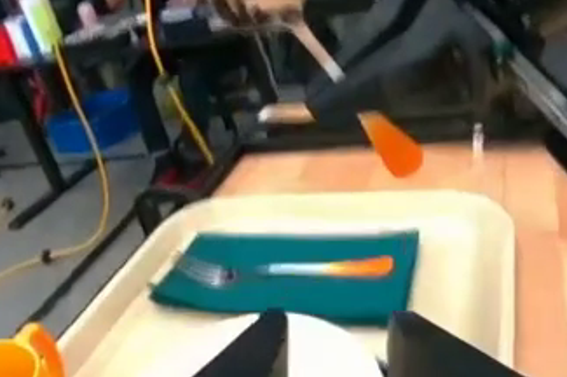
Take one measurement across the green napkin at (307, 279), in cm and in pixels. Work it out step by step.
Real span ≈ 22.5 cm
Opposite edges: (161, 282), (410, 278)
Span in the image = sqrt((410 - 161)^2 + (282 - 278)^2) = 249 px
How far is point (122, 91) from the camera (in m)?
3.427
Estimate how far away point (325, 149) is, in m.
0.731
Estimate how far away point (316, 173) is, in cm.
68.2
